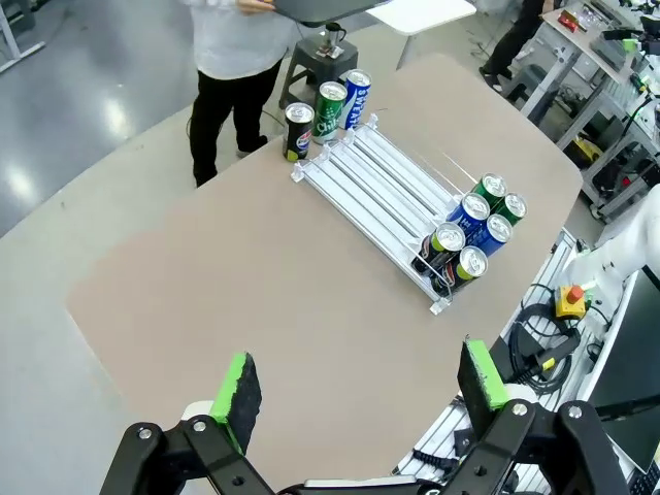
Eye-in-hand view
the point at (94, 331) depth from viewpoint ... 528 mm
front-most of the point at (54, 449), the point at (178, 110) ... The point at (54, 449)
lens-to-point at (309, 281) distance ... 639 mm
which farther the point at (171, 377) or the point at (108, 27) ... The point at (108, 27)
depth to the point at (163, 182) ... 1654 mm
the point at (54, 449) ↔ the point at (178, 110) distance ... 1839 mm
